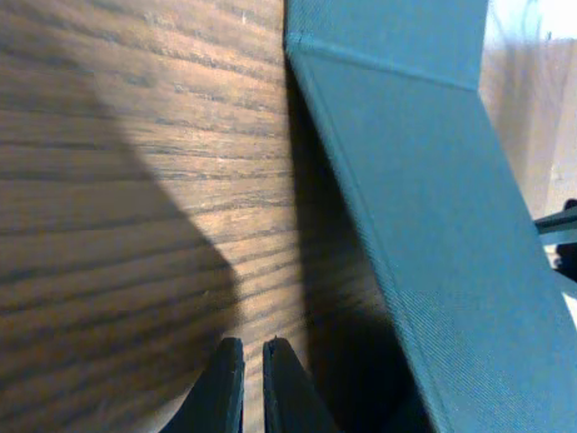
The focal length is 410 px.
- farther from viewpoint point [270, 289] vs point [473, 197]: Point [473, 197]
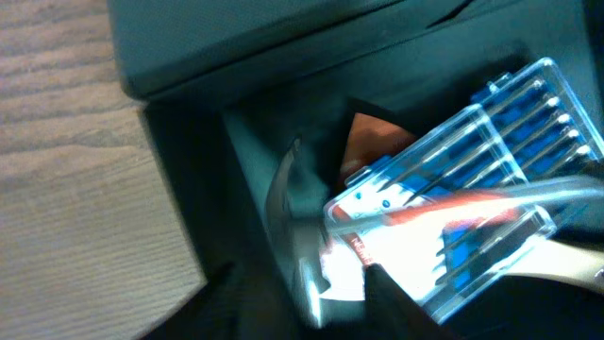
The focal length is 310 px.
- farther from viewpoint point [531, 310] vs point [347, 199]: Point [531, 310]
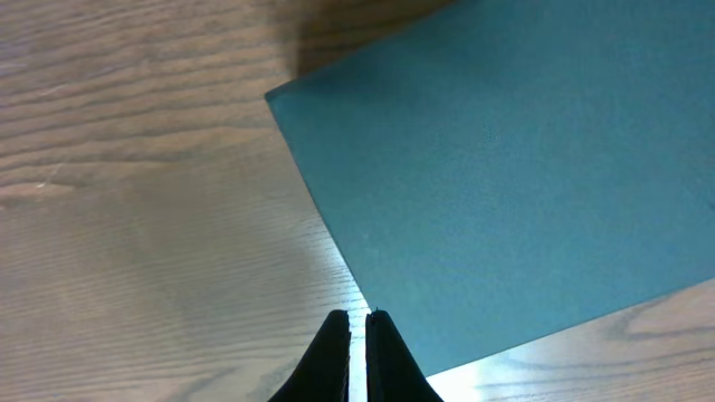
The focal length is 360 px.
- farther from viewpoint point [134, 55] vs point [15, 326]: Point [15, 326]
